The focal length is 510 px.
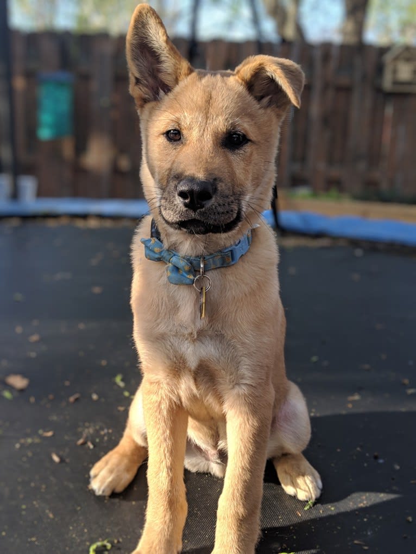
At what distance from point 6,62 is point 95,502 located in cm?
652

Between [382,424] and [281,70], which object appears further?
[382,424]

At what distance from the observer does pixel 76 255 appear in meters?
5.15

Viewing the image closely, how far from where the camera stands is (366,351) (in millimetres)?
3211

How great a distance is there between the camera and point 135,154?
7.90 m

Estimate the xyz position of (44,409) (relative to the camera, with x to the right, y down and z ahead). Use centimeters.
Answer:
(-78, 64, 246)

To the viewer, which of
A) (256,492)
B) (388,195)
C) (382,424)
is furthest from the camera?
(388,195)

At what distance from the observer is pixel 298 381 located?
9.14ft

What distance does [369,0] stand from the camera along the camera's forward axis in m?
8.73

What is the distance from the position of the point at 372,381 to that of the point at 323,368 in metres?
0.28

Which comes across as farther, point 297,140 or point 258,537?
point 297,140

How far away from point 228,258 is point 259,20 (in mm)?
4011

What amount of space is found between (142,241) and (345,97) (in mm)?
6979

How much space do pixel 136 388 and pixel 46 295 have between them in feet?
5.43

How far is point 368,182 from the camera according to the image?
26.5ft

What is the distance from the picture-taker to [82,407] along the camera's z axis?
8.16 feet

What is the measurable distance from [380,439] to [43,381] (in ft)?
5.58

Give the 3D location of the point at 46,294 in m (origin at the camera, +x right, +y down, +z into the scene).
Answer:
(-1.27, 0.14, 4.05)

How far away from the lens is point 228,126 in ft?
5.46

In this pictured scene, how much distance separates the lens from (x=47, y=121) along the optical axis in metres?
7.68

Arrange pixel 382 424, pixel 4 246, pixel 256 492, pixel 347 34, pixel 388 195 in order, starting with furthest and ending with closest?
pixel 347 34, pixel 388 195, pixel 4 246, pixel 382 424, pixel 256 492

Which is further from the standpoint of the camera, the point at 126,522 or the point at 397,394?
the point at 397,394

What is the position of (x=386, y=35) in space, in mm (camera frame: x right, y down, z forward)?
(6091, -8226, 17484)
